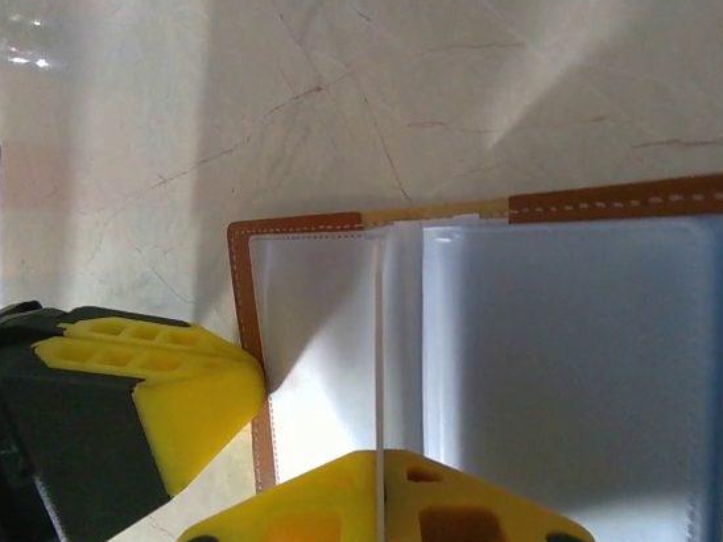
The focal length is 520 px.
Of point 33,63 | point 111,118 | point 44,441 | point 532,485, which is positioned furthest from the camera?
point 33,63

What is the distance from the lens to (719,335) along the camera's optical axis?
3.23 inches

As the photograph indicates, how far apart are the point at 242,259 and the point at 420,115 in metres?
0.083

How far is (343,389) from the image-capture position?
0.145 meters

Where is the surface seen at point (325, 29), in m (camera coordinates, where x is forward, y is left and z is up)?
(0.145, 0.010, 0.067)

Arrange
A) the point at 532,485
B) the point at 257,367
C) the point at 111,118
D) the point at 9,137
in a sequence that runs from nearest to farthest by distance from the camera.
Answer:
the point at 532,485
the point at 257,367
the point at 111,118
the point at 9,137

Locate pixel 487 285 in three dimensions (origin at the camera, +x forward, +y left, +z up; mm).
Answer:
(111, -27, -3)

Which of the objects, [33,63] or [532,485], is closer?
[532,485]

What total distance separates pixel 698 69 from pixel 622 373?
0.176ft

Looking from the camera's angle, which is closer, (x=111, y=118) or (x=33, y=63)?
(x=111, y=118)

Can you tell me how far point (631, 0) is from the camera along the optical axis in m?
0.092

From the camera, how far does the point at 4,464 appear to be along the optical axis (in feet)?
0.460

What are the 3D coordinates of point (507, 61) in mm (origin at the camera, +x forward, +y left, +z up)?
(109, -31, 44)

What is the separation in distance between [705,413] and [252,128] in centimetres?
14.5

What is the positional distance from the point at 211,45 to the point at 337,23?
2.47 inches

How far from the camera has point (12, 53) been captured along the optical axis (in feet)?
1.120

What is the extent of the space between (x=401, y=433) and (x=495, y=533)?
6.2 centimetres

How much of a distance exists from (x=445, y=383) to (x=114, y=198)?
19.8 centimetres

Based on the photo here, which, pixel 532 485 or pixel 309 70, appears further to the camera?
pixel 309 70

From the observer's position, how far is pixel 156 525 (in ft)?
0.807

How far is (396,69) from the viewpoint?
0.423ft

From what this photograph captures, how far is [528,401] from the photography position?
106 millimetres

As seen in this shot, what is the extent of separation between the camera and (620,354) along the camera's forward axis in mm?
93
